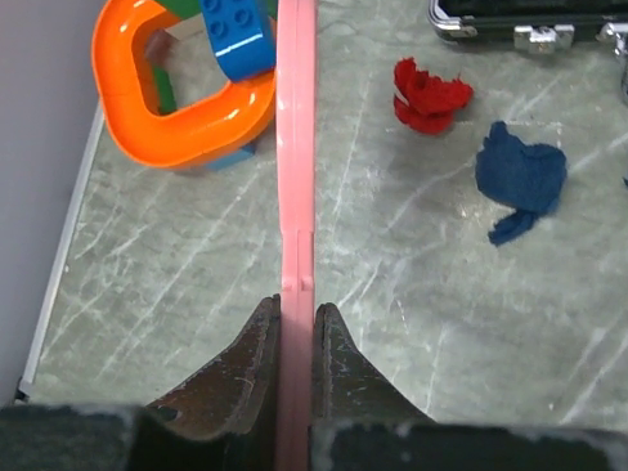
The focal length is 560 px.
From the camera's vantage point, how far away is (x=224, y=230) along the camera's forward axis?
378 millimetres

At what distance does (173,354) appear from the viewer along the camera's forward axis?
1.279 feet

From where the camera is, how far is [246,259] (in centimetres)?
37.1

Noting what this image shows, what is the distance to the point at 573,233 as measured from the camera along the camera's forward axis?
301 mm

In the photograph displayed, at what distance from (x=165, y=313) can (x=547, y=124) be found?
27.6 cm

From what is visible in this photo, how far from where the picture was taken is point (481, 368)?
1.036 feet

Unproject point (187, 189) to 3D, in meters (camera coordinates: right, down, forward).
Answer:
(-0.088, -0.032, 0.389)

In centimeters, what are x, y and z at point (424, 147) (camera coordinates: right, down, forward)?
(6.6, -5.3, 33.1)

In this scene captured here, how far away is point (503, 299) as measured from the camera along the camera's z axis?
31.3cm

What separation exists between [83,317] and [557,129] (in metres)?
0.350

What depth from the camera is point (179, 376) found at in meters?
0.388

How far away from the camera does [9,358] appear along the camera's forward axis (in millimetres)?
452

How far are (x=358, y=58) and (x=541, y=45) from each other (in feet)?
0.366

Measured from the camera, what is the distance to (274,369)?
0.099 m

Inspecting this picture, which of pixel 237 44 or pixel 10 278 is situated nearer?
pixel 237 44

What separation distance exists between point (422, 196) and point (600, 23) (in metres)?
0.126

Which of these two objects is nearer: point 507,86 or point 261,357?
point 261,357

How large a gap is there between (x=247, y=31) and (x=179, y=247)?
0.157 m

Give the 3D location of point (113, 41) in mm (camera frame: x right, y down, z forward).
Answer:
(-129, -125, 364)

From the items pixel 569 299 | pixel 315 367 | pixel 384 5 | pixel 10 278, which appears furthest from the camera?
pixel 10 278

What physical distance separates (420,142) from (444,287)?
0.088 meters

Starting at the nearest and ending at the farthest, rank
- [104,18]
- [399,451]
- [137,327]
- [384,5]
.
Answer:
1. [399,451]
2. [384,5]
3. [104,18]
4. [137,327]

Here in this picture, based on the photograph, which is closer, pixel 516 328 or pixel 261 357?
pixel 261 357
